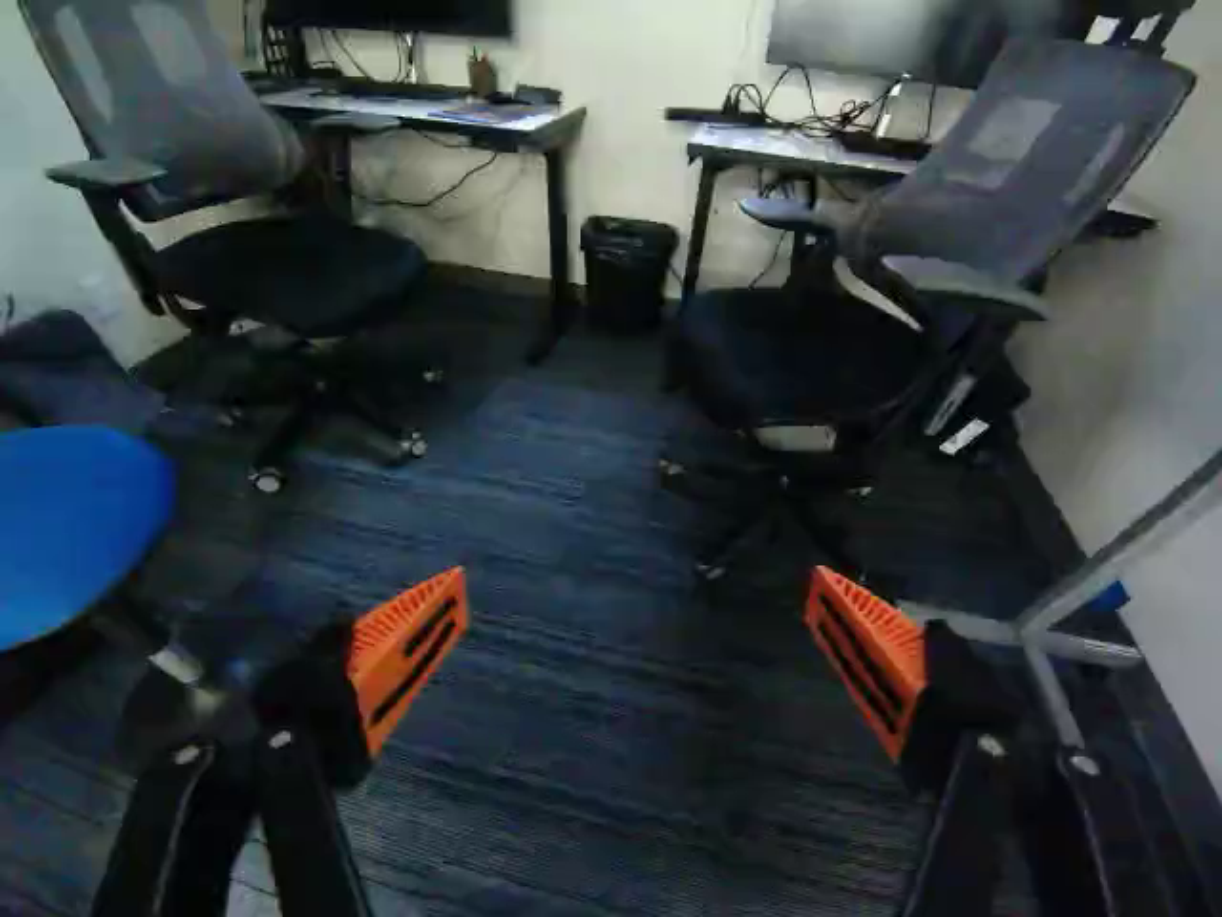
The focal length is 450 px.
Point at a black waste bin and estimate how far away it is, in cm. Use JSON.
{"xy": [627, 279], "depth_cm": 181.5}
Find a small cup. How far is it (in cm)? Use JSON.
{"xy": [482, 75], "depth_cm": 157.6}
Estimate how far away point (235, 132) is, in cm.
101.8
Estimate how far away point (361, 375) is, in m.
1.60
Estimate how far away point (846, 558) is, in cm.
114.4
